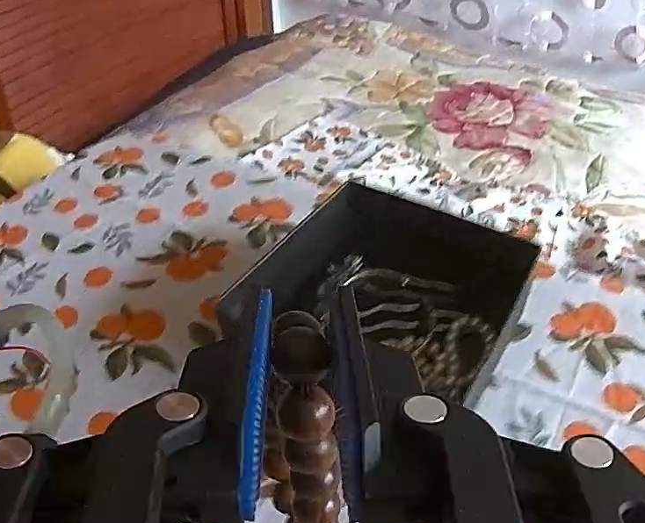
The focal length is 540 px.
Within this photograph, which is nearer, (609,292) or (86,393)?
(86,393)

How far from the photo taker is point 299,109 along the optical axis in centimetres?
105.5

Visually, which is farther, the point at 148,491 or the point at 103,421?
the point at 103,421

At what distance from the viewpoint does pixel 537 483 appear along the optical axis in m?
0.074

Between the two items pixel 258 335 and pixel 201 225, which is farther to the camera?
pixel 201 225

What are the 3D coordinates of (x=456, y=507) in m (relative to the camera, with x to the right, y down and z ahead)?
(0.018, 0.033, 0.065)

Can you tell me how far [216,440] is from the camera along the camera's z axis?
0.266 feet

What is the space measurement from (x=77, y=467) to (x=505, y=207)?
2.663ft

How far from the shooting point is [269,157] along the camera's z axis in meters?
0.937

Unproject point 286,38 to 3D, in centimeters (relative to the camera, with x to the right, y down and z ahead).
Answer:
(-9.4, -58.1, 132.6)

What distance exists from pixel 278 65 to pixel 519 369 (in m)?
1.050

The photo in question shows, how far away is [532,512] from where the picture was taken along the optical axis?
0.239 ft

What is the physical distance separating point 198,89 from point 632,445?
102.3 cm

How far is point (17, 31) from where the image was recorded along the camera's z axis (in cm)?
79.0

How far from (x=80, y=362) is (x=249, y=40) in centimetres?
123.6

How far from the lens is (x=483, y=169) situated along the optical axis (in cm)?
92.8

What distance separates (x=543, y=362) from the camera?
11.50 inches

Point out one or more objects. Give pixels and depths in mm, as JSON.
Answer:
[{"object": "box", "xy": [383, 272], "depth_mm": 317}]
